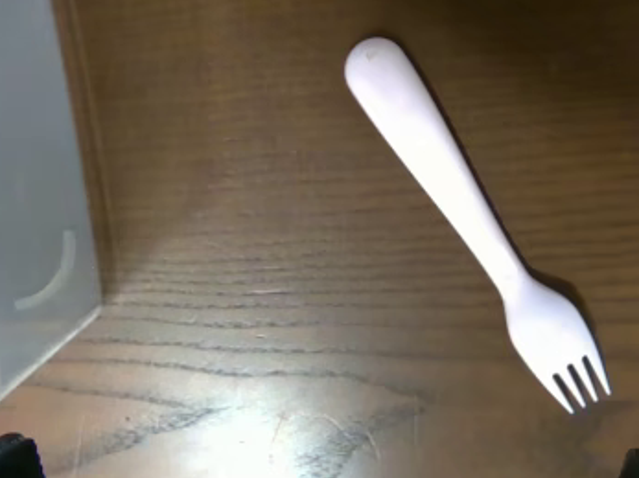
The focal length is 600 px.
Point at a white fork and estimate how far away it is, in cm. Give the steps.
Pixel: (553, 341)
Endpoints: (355, 46), (594, 400)
Size in pixels = √((594 − 355)² + (400 − 46)²) = 427 px
Real size ≈ 15.9 cm
Depth = focal length × real size / size in pixels = 600 × 15.9 / 427 = 22.3 cm
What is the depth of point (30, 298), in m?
0.24
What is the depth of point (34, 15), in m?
0.21
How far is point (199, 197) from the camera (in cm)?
22.5
